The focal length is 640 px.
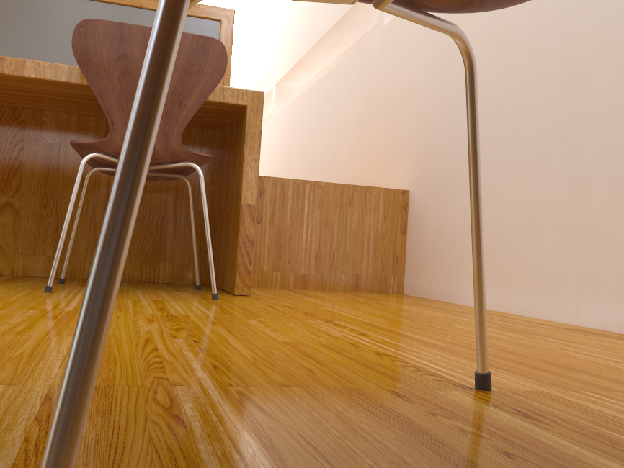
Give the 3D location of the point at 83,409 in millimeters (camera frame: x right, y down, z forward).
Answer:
(-84, 65, 234)

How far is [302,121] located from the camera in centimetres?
418

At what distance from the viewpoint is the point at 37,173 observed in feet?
6.96

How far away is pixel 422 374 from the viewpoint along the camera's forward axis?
75 centimetres

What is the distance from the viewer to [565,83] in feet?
5.54

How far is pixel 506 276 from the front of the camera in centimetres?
188

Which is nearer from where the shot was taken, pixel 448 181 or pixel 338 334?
pixel 338 334

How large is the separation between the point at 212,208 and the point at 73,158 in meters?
0.50

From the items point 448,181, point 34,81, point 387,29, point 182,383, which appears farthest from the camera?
point 387,29

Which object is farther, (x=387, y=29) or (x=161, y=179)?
(x=387, y=29)

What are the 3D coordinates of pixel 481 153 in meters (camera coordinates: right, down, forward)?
(0.55, -0.26, 2.06)

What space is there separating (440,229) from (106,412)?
6.26 ft

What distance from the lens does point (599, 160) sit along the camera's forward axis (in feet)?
5.08

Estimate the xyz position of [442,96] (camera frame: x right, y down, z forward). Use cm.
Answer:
(48, -51, 234)

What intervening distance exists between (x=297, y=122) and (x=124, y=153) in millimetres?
4139

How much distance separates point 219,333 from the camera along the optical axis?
1.00m

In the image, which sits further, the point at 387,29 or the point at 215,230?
the point at 387,29

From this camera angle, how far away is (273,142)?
4.98 metres

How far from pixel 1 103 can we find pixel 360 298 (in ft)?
4.35

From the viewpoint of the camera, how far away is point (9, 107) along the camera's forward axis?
2100 millimetres

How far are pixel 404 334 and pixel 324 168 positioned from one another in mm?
2574

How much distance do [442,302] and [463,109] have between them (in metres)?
0.67

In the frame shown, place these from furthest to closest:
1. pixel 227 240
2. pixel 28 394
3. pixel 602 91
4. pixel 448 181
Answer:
pixel 448 181, pixel 227 240, pixel 602 91, pixel 28 394
